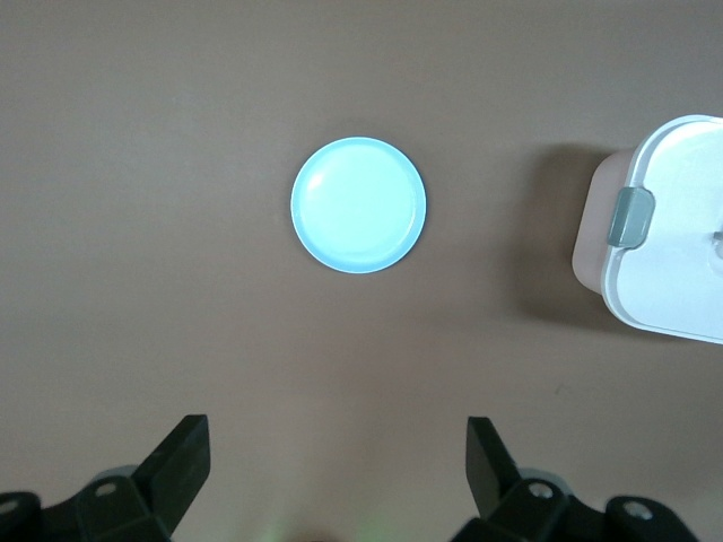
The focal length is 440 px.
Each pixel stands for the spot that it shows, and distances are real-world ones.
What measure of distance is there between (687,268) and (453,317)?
29.1 cm

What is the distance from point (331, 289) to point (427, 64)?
33.8 cm

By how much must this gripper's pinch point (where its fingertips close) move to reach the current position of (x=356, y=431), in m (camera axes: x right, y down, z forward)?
(-0.003, 0.181, 0.517)

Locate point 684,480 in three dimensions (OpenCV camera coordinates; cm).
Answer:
(51.2, 32.9, 69.8)

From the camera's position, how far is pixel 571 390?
0.671 meters

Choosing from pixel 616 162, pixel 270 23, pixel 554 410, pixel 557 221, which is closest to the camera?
pixel 616 162

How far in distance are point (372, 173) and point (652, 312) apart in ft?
1.258

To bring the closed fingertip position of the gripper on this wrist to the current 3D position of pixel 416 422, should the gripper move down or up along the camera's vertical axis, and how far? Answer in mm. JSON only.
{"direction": "down", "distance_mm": 166}

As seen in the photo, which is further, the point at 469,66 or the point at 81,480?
the point at 81,480

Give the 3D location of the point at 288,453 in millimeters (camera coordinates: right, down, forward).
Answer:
(-120, 280, 687)

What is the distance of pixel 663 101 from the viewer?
0.598m

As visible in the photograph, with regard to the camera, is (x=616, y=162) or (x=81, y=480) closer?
(x=616, y=162)

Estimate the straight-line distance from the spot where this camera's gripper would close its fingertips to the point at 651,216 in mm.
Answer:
457

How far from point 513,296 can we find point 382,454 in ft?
1.046

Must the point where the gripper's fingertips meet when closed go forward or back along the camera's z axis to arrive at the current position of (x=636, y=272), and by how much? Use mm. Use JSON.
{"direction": "forward", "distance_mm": 318}

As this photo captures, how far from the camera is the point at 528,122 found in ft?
1.978

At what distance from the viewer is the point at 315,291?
0.643m

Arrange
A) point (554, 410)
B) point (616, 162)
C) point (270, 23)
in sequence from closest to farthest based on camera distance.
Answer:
point (616, 162) → point (270, 23) → point (554, 410)

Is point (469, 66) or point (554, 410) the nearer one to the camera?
point (469, 66)

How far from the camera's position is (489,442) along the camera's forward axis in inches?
5.13

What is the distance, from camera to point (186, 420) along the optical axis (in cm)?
14.4

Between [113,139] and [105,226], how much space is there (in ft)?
0.403

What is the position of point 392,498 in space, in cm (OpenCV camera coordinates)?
(4.4, 35.9, 70.1)

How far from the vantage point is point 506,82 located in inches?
23.39

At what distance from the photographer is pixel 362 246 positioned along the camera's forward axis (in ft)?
2.058

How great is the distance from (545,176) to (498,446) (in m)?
0.565

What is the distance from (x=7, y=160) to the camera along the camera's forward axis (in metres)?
0.609
